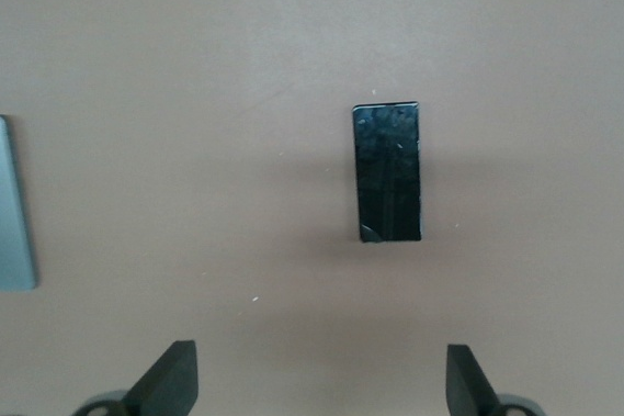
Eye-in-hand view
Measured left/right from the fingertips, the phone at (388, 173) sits five centimetres to the right.
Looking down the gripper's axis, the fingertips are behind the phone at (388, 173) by thirty-two centimetres.
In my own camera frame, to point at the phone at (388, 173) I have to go up.
